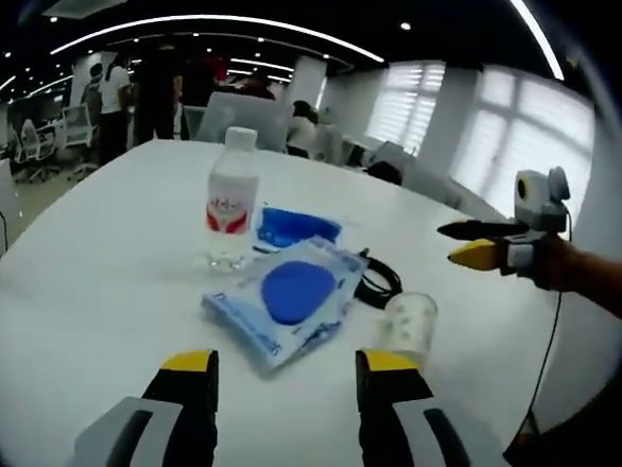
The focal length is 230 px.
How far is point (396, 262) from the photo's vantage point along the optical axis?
395 millimetres

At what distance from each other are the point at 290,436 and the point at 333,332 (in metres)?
0.130

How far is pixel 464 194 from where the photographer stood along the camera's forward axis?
2.133 meters

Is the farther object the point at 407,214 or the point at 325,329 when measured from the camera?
the point at 407,214

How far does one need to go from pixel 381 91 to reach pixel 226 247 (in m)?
4.737

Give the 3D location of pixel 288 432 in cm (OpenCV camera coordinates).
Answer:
(-1.7, 16.9, 13.6)

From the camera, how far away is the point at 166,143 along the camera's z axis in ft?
2.479

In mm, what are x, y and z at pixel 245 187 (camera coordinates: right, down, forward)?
(-70, -50, 233)

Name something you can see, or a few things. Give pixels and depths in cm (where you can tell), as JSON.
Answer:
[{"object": "white table", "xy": [93, 284]}, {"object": "blue packet", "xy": [296, 229], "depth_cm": 38.3}, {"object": "clear water bottle", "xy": [232, 200]}, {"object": "coiled black cable", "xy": [382, 284]}]

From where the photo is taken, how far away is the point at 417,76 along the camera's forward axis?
281.6 centimetres

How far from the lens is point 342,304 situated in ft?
0.883

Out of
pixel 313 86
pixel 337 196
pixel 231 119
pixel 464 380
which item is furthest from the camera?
pixel 313 86

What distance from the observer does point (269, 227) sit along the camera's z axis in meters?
0.372

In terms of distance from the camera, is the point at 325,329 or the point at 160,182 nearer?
the point at 325,329

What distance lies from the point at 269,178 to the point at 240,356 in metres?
0.487

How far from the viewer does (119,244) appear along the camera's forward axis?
0.841 ft

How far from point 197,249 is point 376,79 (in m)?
5.124

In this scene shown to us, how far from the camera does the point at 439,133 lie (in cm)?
251.4
